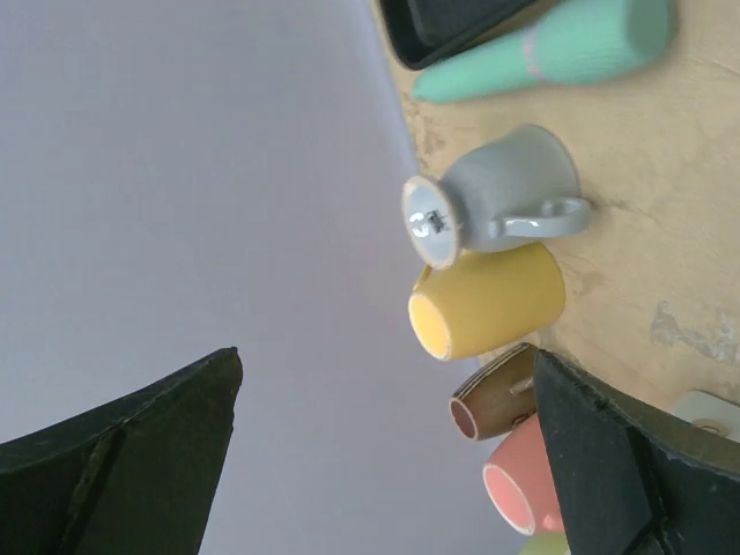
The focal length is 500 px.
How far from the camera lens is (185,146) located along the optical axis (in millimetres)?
466

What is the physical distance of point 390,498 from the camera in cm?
54.8

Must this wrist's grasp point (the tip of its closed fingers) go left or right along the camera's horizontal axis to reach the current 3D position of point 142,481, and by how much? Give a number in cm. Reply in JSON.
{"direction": "left", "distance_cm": 4.8}

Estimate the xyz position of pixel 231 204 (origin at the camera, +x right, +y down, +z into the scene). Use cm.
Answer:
(-12.9, -6.9, 48.1)

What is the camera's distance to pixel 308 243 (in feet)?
1.67

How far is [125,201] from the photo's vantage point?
0.45 meters

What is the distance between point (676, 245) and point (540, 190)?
8.8 cm

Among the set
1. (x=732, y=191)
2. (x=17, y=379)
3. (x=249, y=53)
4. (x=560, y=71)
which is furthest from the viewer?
(x=249, y=53)

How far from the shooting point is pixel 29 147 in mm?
425

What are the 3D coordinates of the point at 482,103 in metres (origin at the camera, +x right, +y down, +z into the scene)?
(0.088, -0.135, 0.380)

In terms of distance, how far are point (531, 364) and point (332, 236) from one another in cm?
23.4

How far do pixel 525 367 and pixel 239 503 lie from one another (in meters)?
0.31

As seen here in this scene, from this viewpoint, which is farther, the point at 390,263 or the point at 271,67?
the point at 390,263

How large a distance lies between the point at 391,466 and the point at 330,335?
16.5 centimetres

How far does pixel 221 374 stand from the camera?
0.14 metres

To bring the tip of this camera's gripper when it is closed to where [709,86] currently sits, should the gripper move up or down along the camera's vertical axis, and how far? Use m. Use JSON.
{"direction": "up", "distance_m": 0.118}

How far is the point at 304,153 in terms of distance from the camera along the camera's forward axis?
50.3 centimetres

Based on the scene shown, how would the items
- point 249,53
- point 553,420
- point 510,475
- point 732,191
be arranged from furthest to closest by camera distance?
point 249,53
point 510,475
point 732,191
point 553,420

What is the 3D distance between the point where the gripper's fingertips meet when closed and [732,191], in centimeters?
20.7

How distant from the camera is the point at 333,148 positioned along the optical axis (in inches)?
20.20

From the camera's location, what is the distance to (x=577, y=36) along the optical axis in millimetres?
236

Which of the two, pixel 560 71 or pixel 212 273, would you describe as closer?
pixel 560 71

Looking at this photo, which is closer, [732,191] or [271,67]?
[732,191]

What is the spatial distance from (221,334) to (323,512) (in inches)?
8.52

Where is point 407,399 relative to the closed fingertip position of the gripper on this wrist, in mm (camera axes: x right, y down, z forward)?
(37, 110, 403)

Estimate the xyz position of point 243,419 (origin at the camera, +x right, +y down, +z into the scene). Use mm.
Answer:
(-121, 137, 490)

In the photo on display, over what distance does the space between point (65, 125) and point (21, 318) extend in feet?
0.53
